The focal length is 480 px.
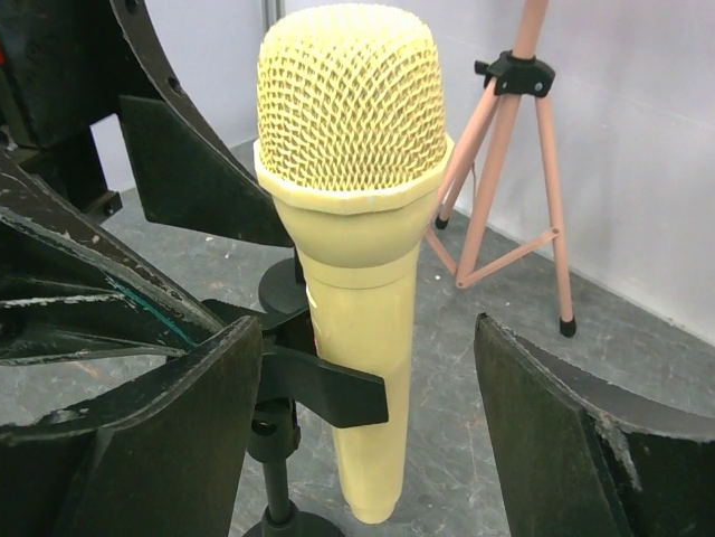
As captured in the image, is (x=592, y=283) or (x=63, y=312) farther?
(x=592, y=283)

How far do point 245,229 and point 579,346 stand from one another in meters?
0.49

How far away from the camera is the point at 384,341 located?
154 mm

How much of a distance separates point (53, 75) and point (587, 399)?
192 millimetres

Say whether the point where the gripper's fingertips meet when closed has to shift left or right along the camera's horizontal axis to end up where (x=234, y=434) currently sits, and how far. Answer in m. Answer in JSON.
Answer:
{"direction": "left", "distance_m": 0.033}

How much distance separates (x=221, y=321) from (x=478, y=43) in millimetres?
621

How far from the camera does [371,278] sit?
0.13 meters

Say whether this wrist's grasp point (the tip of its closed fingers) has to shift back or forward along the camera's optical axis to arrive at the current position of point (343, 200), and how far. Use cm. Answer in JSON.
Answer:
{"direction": "back", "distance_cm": 4.0}

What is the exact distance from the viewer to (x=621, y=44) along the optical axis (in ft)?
1.76

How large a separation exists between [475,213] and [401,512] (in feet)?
1.04

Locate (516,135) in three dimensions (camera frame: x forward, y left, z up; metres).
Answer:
(0.676, -0.226, 0.187)

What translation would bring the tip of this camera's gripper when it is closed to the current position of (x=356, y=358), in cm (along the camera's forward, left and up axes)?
(0.8, 0.3, -1.2)

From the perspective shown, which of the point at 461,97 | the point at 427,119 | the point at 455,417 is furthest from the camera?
the point at 461,97

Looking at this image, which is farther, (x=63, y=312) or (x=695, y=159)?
(x=695, y=159)

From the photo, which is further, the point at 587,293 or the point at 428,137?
the point at 587,293

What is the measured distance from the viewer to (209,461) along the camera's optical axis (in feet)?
0.33

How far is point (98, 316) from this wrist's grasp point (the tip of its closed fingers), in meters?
0.09

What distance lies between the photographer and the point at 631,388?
0.54 meters

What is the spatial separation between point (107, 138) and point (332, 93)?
2.529ft

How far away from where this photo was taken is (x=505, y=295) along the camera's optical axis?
63.3 cm

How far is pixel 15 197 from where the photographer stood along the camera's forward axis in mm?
128

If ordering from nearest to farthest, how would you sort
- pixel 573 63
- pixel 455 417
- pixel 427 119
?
pixel 427 119 < pixel 455 417 < pixel 573 63

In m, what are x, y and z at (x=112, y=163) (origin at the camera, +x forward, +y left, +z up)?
(0.768, 0.385, 0.164)

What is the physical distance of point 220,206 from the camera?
0.705 feet

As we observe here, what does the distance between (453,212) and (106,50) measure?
0.63 metres

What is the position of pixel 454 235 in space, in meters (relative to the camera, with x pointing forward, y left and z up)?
(0.722, -0.146, 0.049)

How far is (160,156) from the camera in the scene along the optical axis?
207 millimetres
